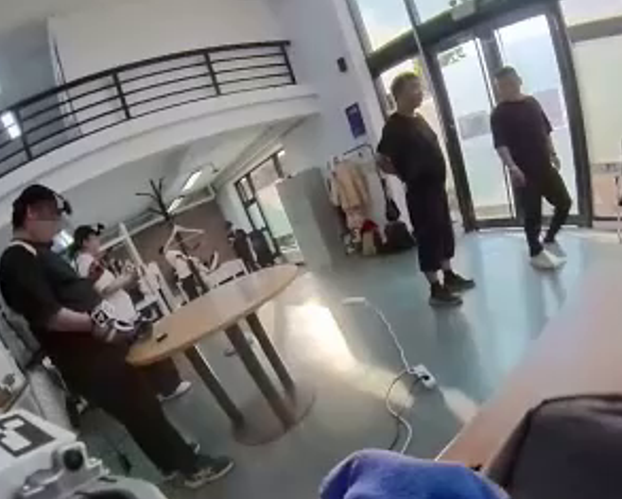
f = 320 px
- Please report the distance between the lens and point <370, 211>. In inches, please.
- 200.1 inches
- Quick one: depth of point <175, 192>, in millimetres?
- 6361 millimetres
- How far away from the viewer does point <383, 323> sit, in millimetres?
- 2476 millimetres
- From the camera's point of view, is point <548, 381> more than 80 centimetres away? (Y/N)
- N
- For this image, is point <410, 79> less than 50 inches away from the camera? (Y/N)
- N
